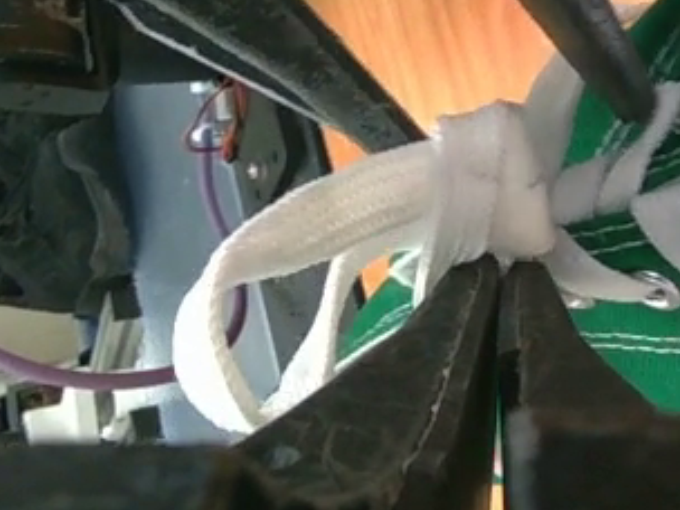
Q: Point (479, 184) vs point (345, 446), which is nearer the lens?
A) point (345, 446) B) point (479, 184)
A: A) point (345, 446)
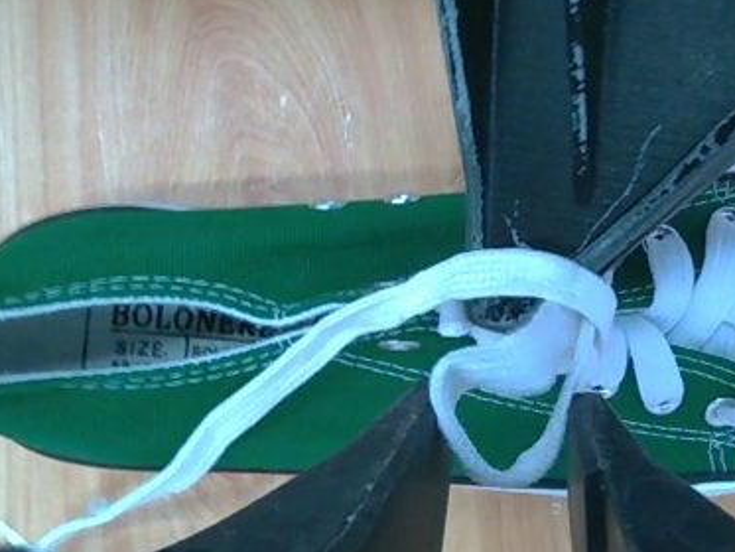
Q: Point (385, 440) vs point (188, 117), which is nearer the lens?
A) point (385, 440) B) point (188, 117)
A: A) point (385, 440)
